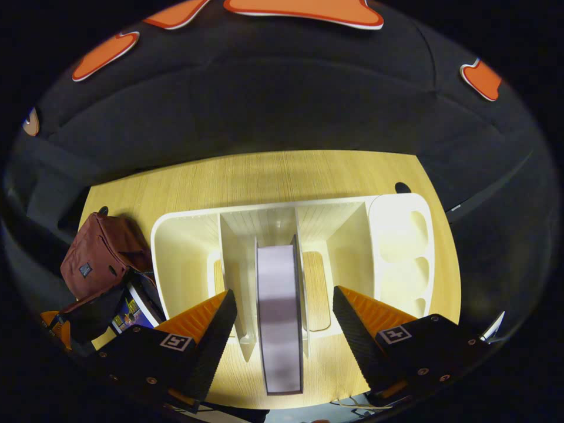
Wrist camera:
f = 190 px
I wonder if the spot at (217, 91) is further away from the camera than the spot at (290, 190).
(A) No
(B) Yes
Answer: A
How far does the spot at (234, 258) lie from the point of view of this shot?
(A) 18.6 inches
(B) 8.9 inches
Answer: B
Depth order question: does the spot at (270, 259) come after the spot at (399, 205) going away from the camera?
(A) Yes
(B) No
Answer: B
